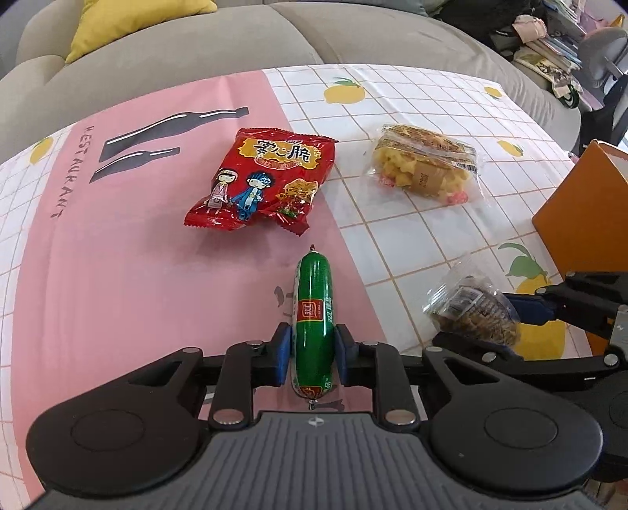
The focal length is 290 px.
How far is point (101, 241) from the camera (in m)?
0.186
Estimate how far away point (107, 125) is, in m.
0.270
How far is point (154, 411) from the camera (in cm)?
5.6
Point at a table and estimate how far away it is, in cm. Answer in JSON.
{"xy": [98, 275], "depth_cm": 17.2}
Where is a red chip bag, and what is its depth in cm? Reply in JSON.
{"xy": [267, 181], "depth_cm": 19.3}
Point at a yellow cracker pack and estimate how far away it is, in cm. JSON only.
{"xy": [426, 165], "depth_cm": 20.5}
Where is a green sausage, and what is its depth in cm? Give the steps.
Position in the image: (314, 310)
Opposite edges: (292, 322), (333, 323)
Size in the image = √((333 - 292)² + (323 - 322)²) = 41 px
True size ≈ 2.0 cm
Depth = focal length · true size / size in the image = 290 · 2.0 / 41 = 14.1 cm
